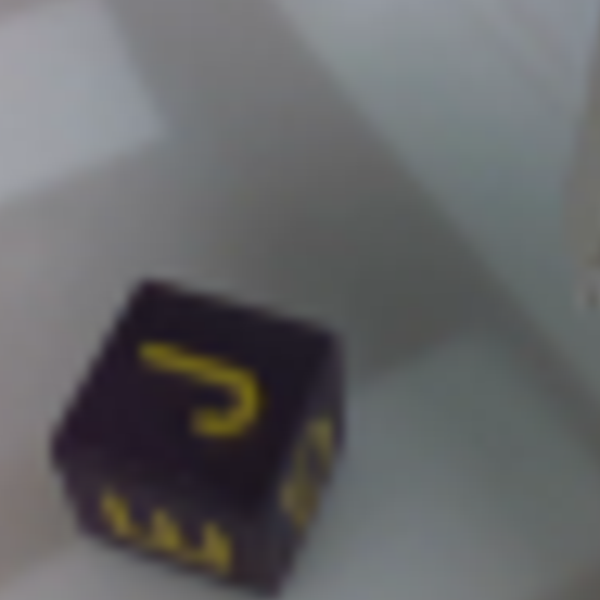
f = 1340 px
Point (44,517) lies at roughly 0.229 meters from the camera.
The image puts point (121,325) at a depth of 0.210 meters.
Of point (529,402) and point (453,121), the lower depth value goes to point (529,402).
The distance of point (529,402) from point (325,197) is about 0.059 meters.
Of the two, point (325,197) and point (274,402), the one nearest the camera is point (274,402).
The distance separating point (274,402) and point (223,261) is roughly 0.062 meters.
